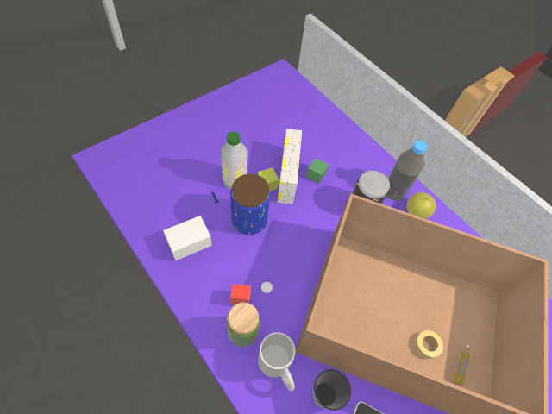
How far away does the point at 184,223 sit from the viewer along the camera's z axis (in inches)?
35.48

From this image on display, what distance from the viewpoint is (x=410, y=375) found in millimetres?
672

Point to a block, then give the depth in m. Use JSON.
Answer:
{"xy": [270, 178], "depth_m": 0.995}

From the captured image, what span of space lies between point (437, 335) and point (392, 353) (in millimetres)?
103

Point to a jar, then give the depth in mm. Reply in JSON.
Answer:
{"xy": [243, 324], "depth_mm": 736}

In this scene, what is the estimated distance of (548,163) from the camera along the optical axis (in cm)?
238.9

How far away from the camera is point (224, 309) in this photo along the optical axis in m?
0.856

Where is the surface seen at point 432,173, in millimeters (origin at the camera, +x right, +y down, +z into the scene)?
(443, -94, 1137)

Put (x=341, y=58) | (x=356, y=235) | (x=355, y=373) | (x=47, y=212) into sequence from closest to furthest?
1. (x=355, y=373)
2. (x=356, y=235)
3. (x=341, y=58)
4. (x=47, y=212)

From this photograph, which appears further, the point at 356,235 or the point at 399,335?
the point at 356,235

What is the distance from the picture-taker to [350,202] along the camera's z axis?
2.684 ft

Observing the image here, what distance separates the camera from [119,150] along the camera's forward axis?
1055mm

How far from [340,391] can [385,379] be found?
8.7cm

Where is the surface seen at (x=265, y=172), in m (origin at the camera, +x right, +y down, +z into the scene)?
(-0.027, -0.085, 1.002)

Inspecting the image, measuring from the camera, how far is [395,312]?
87.7 cm

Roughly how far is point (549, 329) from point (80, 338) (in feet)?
5.429

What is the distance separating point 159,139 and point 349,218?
0.555m

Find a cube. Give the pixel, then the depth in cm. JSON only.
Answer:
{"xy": [316, 170], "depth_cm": 101.8}

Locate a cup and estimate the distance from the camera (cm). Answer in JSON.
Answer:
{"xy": [331, 390], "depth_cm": 78.4}

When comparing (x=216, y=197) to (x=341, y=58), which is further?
(x=341, y=58)

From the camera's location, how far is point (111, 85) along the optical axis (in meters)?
2.460
